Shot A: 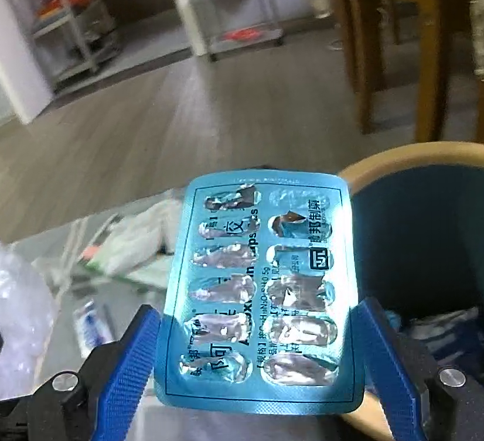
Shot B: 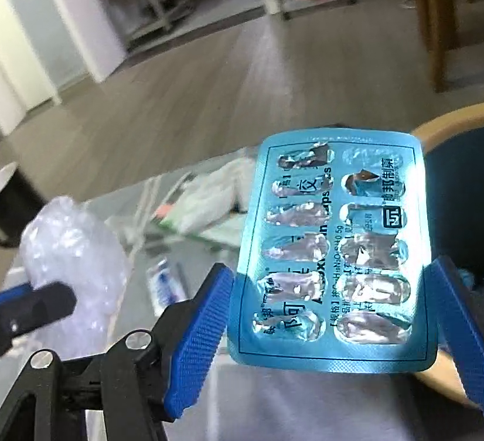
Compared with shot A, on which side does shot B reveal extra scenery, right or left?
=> left
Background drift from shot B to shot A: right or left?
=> left
